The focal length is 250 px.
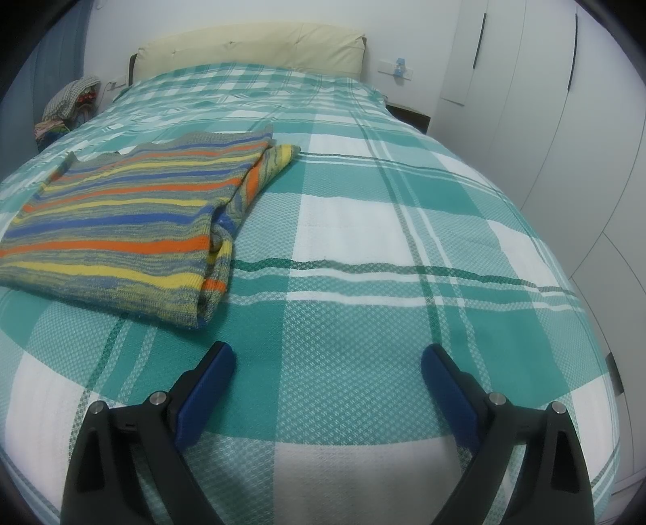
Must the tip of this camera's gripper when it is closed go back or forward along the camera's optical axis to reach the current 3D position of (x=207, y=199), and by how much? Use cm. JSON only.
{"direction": "forward", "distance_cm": 3.7}

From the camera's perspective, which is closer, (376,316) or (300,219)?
(376,316)

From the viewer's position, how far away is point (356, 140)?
0.305m

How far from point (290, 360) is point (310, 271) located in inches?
2.11

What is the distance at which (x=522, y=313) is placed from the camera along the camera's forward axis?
0.132 m

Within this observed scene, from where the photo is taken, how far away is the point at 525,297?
14.3 cm

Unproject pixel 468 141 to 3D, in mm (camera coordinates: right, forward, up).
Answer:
(855, 1131, 814)

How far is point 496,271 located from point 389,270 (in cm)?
9.4

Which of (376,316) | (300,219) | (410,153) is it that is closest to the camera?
(376,316)

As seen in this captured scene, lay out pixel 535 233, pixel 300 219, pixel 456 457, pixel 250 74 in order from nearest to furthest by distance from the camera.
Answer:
pixel 456 457
pixel 300 219
pixel 535 233
pixel 250 74

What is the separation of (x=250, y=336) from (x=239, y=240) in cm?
6.8

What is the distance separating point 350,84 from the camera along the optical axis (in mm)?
1029

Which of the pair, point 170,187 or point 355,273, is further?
point 170,187

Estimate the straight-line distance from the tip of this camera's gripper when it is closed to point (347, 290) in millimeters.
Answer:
31

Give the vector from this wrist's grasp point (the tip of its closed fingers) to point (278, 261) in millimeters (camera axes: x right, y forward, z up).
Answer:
(-28, 10, 46)

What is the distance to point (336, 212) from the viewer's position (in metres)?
0.181

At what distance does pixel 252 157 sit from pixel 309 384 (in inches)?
8.31

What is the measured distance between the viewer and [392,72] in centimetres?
125.9

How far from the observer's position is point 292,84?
96.5 cm

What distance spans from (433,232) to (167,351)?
0.190 meters

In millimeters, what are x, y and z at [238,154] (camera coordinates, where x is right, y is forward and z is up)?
(-91, 223, 128)

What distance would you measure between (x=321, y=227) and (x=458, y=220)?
126mm

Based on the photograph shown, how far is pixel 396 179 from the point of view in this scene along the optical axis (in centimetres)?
23.0

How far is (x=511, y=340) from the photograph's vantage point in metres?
0.116

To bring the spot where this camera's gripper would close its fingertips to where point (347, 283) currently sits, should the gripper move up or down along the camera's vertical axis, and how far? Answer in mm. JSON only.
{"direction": "up", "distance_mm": 33}

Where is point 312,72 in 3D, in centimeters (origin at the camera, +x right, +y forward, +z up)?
(-8.2, 110.9, 123.4)

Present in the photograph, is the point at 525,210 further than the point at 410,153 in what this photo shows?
Yes
